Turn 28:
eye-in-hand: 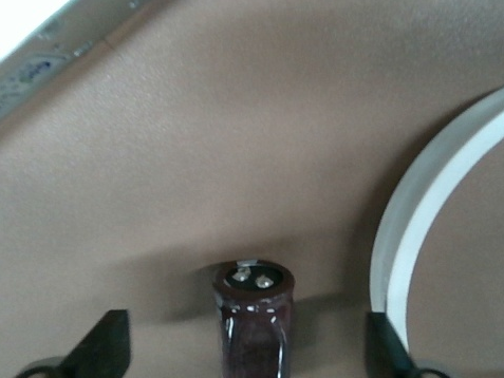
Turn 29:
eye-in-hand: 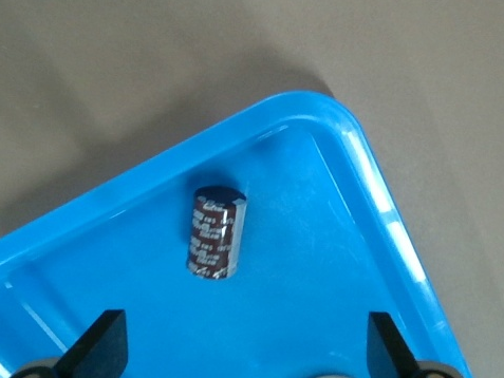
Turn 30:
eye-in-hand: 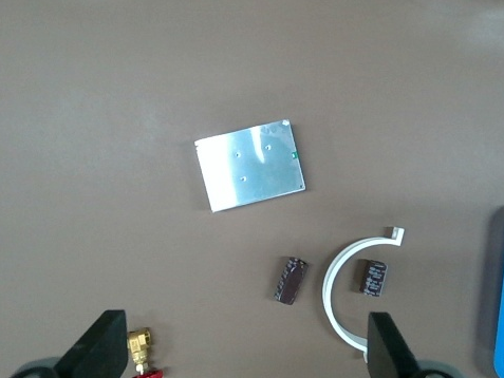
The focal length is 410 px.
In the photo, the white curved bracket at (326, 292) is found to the right of the gripper.
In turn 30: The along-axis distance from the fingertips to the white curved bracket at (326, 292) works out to 40.2 centimeters.
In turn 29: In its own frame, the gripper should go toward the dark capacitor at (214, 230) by 2.1 centimeters to the left and 3.0 centimeters up.
